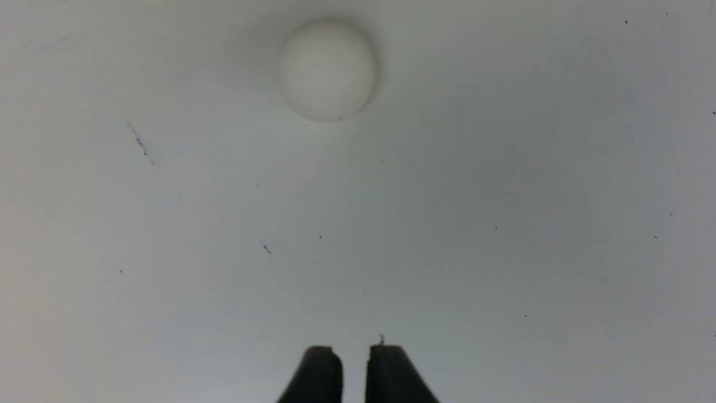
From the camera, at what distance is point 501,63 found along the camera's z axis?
300 mm

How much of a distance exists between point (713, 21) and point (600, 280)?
0.128m

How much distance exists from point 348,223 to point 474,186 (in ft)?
0.184

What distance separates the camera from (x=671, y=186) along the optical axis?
0.964 ft

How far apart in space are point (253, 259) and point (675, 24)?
21.3cm

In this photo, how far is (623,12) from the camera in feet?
1.007

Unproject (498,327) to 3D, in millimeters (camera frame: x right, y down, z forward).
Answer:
(58, 52, 279)

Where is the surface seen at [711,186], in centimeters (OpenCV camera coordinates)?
(15.1, -0.6, 29.5)

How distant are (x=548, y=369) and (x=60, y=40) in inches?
9.89

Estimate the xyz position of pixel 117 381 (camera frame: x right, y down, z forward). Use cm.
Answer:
(-9.8, 7.3, 27.0)

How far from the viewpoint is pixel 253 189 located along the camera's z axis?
11.24 inches

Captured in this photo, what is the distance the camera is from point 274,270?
280 millimetres

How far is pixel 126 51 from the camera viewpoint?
29.5 centimetres

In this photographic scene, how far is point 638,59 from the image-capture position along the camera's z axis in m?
0.303

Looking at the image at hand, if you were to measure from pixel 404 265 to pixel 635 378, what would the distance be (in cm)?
10.5

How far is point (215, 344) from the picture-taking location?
0.273m

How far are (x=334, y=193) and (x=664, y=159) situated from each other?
0.468 feet

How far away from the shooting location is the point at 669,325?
283mm
